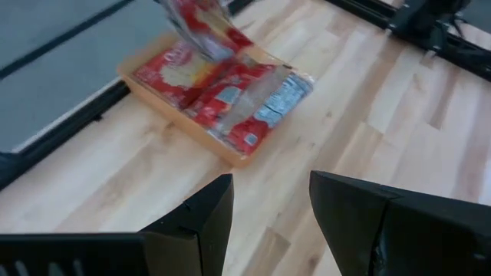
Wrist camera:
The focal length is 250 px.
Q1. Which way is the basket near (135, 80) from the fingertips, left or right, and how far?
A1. 19.4cm to the left

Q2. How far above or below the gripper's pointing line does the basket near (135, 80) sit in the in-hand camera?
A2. 0.9cm up

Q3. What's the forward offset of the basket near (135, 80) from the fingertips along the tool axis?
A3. 31.5cm

